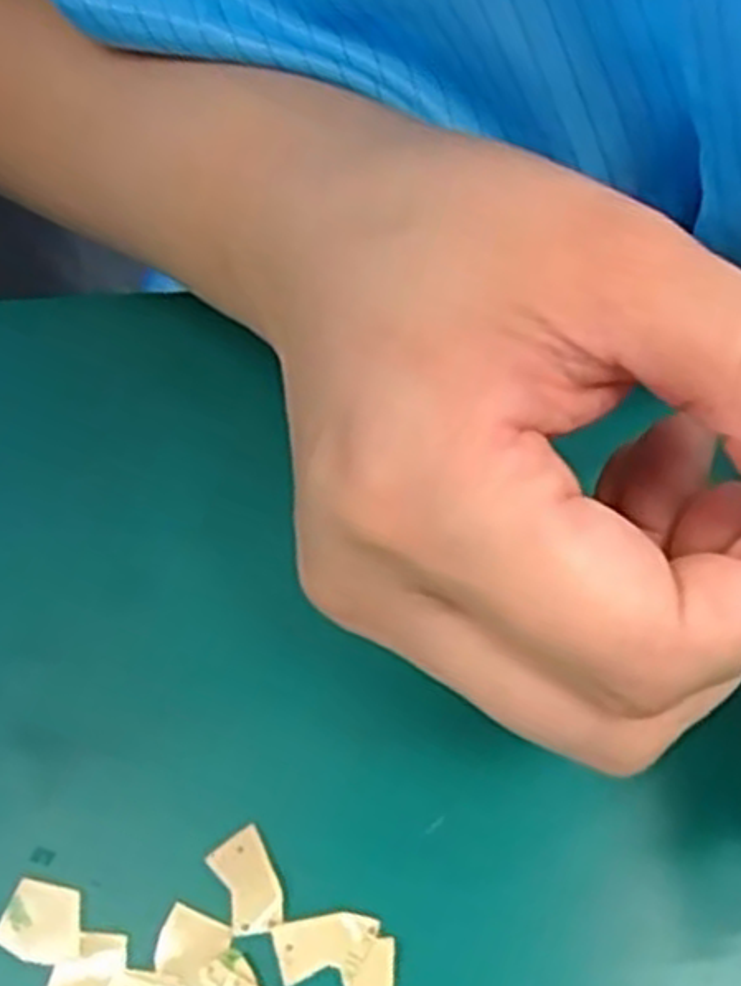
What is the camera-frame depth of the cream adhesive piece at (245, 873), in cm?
22.5
